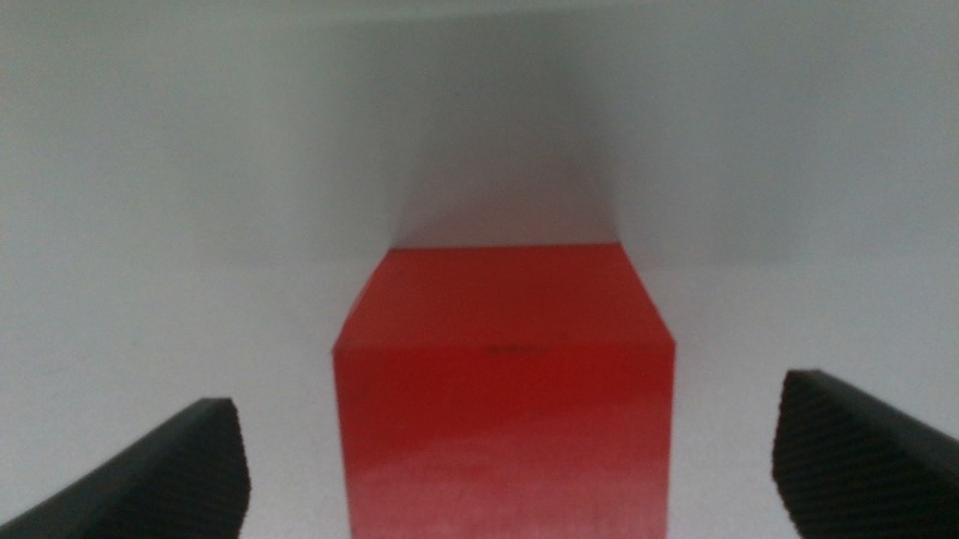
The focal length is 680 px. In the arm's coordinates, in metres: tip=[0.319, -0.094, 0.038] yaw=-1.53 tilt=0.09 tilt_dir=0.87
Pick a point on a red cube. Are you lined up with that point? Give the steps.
Red cube: pixel (502, 373)
Spot straight below the gripper: (508, 435)
Error right in the picture ≈ 0.000 m
Error up in the picture ≈ 0.018 m
Picture right, in the arm's axes = (cos(yaw), sin(yaw)) = (cos(-1.53), sin(-1.53)) = (0.041, -0.999)
Picture up, in the arm's axes = (-sin(yaw), cos(yaw)) = (0.999, 0.041)
Move = error right × picture right + error up × picture up = 0.000 × (0.041, -0.999) + 0.018 × (0.999, 0.041) = (0.018, 0.001) m
Goal = tip + move = (0.319, -0.094) + (0.018, 0.001) = (0.337, -0.093) m
Length of the move = √(0.018² + 0.001²) = 0.018 m
Lined up (within 0.02 m)? 0.018 < 0.02, so yes
